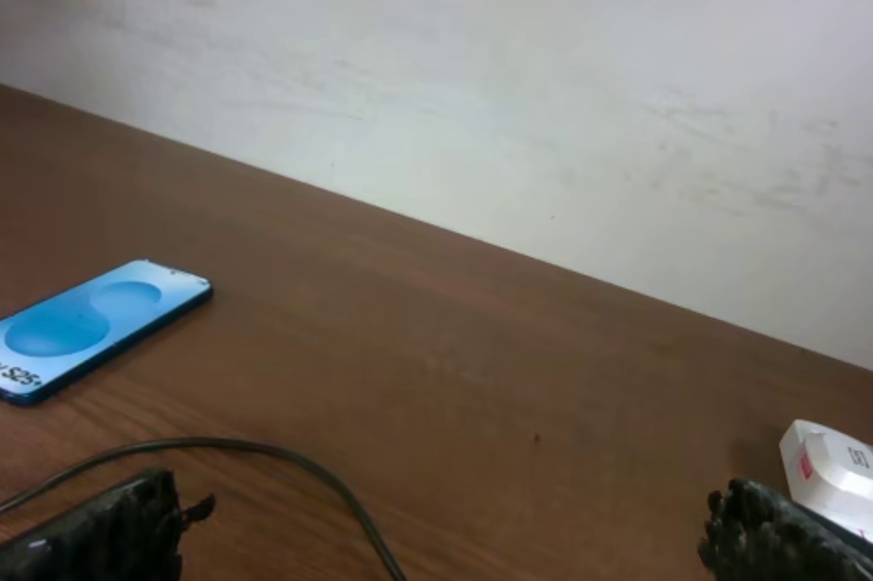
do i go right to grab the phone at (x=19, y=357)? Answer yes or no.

no

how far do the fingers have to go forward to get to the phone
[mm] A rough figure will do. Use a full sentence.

The forward distance from the fingertips along the gripper's axis to the phone is 210 millimetres.

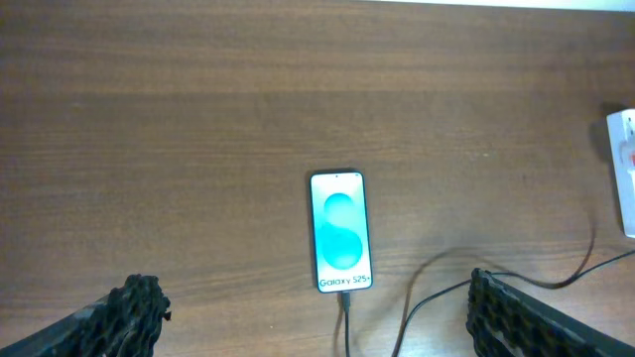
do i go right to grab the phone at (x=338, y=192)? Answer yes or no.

yes

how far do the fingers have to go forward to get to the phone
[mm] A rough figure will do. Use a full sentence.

The forward distance from the fingertips along the gripper's axis to the phone is 318 millimetres.

